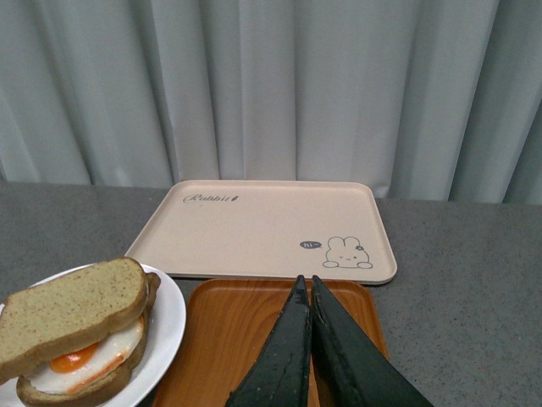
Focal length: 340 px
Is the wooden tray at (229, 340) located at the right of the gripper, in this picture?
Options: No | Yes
No
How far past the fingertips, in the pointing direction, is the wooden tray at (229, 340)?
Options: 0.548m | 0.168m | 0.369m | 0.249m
0.168m
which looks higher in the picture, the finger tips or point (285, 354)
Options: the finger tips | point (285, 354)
the finger tips
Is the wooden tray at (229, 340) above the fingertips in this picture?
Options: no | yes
no
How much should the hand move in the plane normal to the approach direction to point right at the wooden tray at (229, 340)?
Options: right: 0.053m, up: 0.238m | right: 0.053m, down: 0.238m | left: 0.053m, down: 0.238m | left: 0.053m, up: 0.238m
left: 0.053m, down: 0.238m
